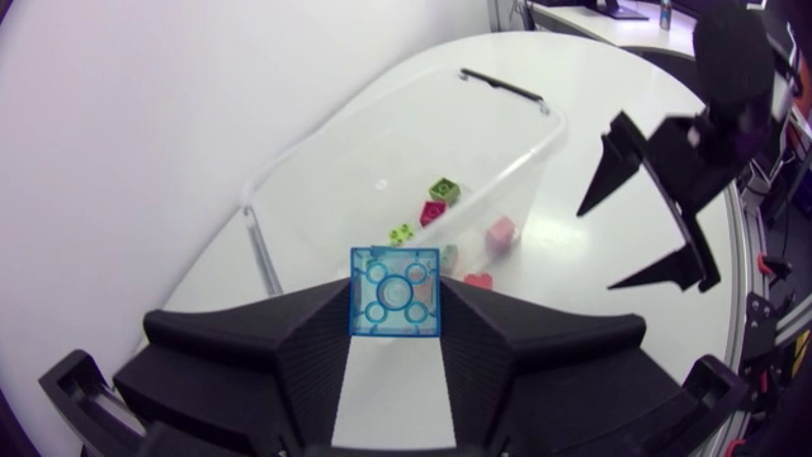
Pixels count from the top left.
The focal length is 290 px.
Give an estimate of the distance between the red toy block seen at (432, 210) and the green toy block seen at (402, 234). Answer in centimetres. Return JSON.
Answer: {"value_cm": 4.9}
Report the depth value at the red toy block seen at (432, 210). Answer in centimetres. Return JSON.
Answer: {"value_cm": 37.1}
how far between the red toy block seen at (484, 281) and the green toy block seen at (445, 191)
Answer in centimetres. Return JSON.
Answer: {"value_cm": 14.5}
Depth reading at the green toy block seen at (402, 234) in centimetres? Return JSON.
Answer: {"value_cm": 36.7}
